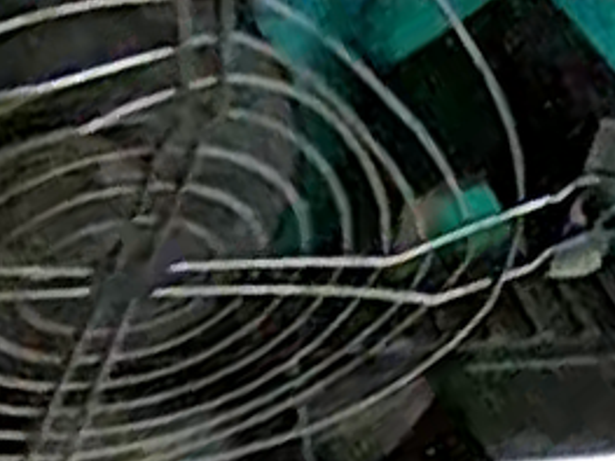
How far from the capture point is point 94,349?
0.30 meters

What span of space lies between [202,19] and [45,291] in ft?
0.23

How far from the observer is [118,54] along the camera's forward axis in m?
0.24

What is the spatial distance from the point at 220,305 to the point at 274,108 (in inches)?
2.22

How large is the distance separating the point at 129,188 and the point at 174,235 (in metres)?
0.02

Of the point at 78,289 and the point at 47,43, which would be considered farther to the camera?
the point at 78,289

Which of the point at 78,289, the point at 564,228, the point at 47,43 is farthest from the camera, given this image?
the point at 564,228

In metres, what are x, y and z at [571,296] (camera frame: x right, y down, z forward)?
(0.063, 0.016, 0.361)

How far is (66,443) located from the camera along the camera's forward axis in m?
0.33

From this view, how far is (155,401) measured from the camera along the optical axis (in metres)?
0.33

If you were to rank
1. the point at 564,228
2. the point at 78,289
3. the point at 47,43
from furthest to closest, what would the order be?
1. the point at 564,228
2. the point at 78,289
3. the point at 47,43

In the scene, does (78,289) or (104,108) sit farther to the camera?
(78,289)

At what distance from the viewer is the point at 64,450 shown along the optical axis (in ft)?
1.08

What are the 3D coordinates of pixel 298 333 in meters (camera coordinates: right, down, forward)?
(-0.002, 0.023, 0.329)

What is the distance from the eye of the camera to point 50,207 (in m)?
0.26

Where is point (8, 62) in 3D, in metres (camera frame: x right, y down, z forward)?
(-0.049, -0.028, 0.230)

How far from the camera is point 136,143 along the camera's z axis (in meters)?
0.26

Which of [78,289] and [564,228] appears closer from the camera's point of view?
[78,289]

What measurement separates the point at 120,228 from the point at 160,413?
0.236ft

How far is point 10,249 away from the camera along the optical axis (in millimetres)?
268

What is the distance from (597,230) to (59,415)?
0.428 feet

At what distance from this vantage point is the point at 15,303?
0.28 m

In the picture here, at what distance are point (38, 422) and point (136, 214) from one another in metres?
0.07
